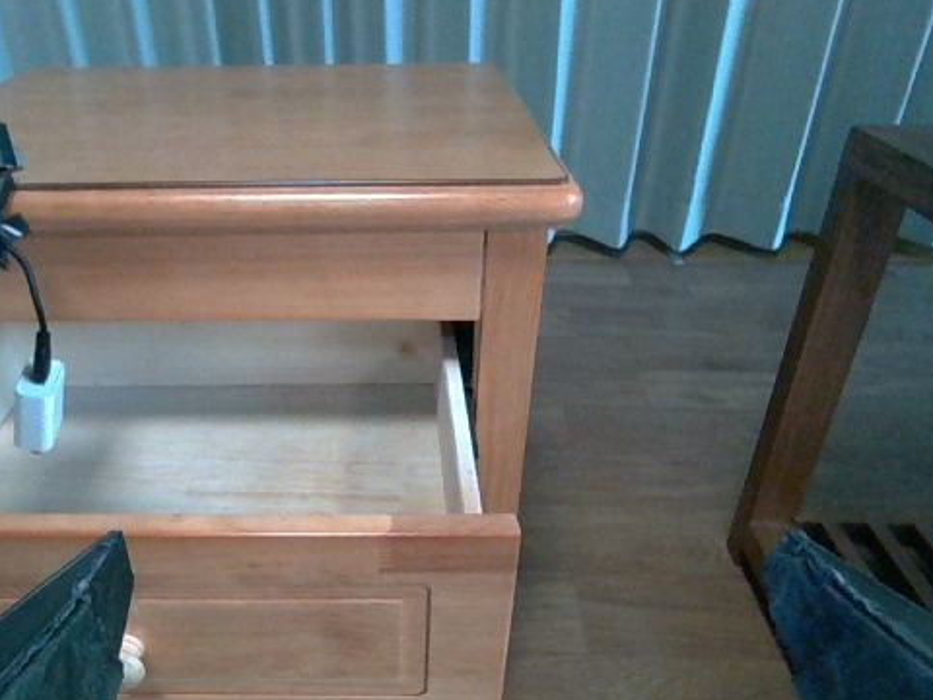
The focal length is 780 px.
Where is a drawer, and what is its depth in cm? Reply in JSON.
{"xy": [282, 469], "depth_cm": 53.2}
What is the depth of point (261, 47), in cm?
137.5
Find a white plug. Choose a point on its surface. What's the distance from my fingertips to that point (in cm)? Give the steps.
Where the fingertips would meet: at (433, 551), depth ≈ 10.0 cm
White plug: at (41, 401), depth ≈ 42.4 cm
Forward = object depth − fingertip depth = 42.4 − 10.0 = 32.4 cm
Right of the fingertips ≈ -19.0 cm
Down from the fingertips ≈ -0.9 cm
Total distance = √(forward² + right² + down²) = √(32.4² + (-19.0)² + (-0.9)²) = 37.6 cm
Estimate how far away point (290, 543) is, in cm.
33.3
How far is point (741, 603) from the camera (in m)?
0.80
